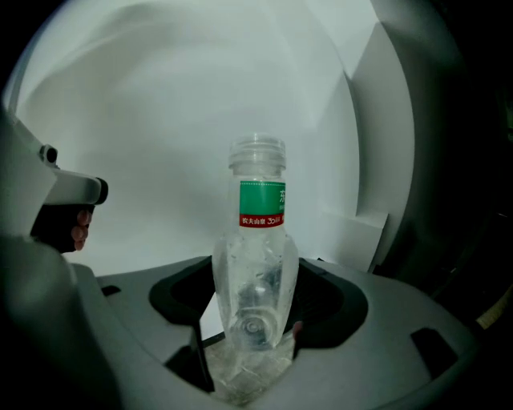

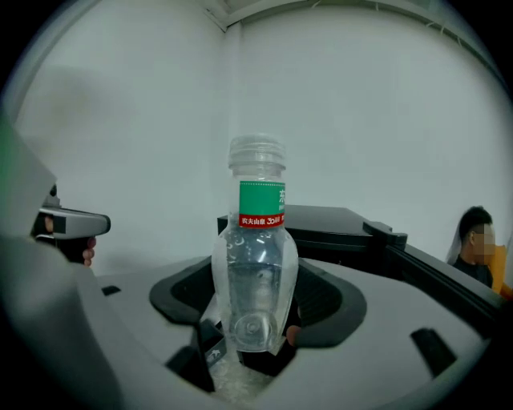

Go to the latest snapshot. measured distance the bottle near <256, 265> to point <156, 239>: 569 millimeters.
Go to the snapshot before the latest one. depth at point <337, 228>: 426 millimeters.
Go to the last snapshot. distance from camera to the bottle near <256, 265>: 65 millimeters.
